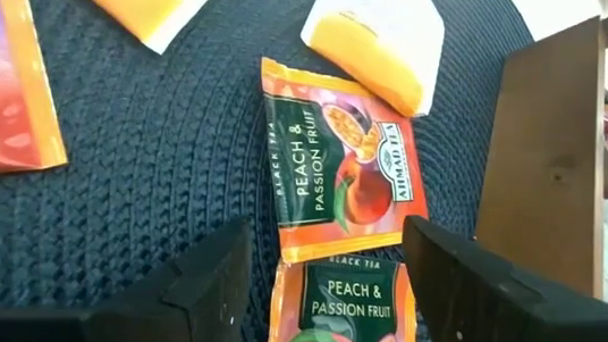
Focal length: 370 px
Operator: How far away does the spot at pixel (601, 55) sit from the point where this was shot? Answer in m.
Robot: 0.179m
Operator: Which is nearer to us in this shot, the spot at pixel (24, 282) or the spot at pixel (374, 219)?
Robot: The spot at pixel (24, 282)
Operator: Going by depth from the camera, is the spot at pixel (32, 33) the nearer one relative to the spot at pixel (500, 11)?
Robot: Yes
